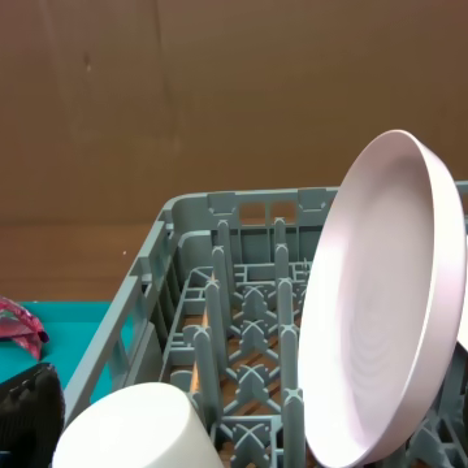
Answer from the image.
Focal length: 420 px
> how far ahead along the gripper direction is the pale pink plate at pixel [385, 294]
Report lengths in cm. Reply in plain English.
The pale pink plate is 14.4 cm ahead.
> In order to align with the pale pink plate, should the arm translate left or right? Reply in plain English.
I'd say right.
